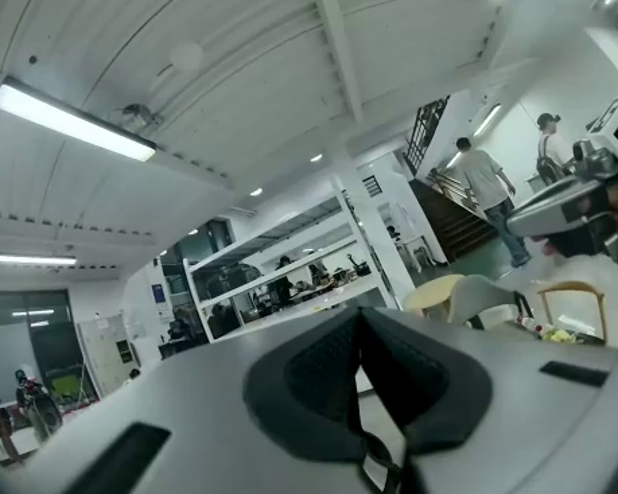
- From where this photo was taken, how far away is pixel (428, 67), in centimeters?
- 157 centimeters
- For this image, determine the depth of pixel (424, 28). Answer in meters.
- 1.03 meters
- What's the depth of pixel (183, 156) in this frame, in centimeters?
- 196 centimeters
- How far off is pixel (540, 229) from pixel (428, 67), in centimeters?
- 286 centimeters
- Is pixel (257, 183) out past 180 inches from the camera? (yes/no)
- no
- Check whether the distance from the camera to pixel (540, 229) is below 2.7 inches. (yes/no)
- no
